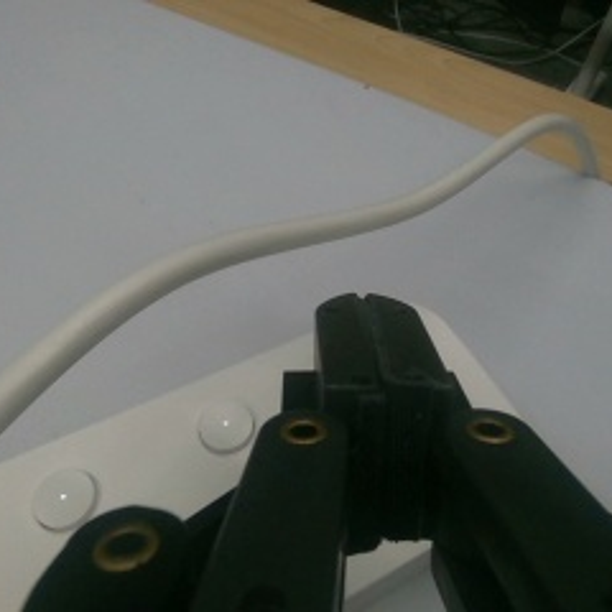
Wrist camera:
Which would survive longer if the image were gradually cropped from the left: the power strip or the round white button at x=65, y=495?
The power strip

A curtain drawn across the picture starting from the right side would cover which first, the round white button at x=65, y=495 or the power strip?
The power strip

